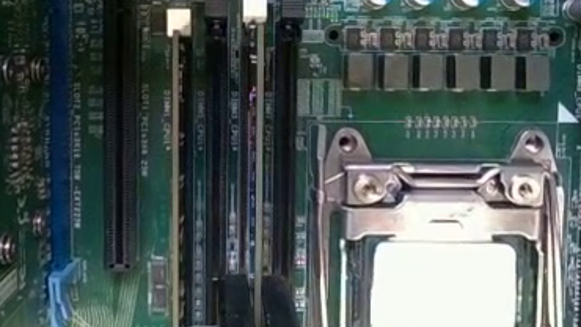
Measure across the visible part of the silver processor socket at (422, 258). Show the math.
Real size ≈ 7.3 cm
Edge pixels: (318, 258), (563, 260)
Size in pixels = √((563 - 318)² + (260 - 258)²) = 245 px
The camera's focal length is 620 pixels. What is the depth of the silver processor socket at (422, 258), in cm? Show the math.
Distance = focal length × real size / size in pixels = 620 × 7.3 / 245 = 18.5 cm
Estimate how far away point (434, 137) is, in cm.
18.5
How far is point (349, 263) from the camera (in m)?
0.183
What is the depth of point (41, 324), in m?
0.172
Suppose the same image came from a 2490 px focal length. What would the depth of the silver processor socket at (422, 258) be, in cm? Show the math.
Distance = focal length × real size / size in pixels = 2490 × 7.3 / 245 = 74.2 cm
